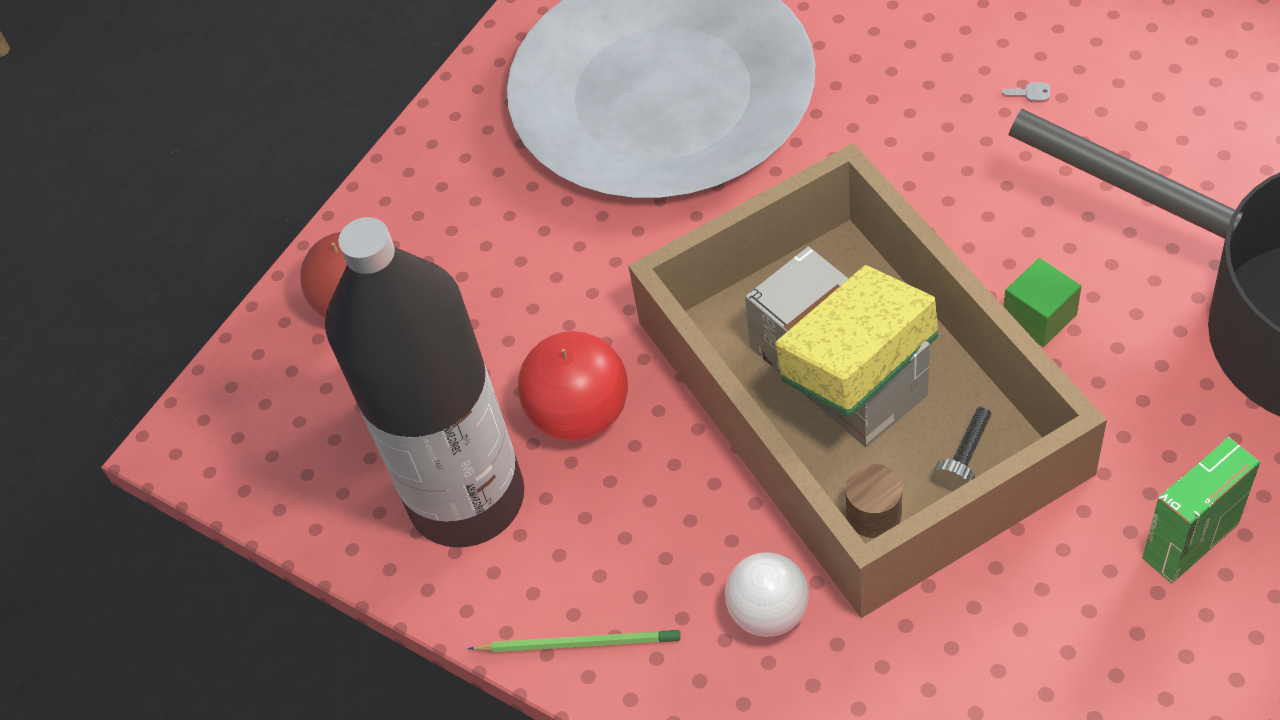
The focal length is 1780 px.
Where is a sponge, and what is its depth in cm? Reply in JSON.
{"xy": [857, 340], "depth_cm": 121.5}
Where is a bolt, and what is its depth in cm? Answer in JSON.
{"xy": [963, 455], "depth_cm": 125.2}
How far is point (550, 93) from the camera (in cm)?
150.2
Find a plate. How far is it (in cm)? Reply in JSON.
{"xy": [660, 91], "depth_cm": 149.8}
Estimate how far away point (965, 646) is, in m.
1.20
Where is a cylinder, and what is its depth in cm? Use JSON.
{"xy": [873, 500], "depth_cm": 122.1}
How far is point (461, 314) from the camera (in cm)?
110.7
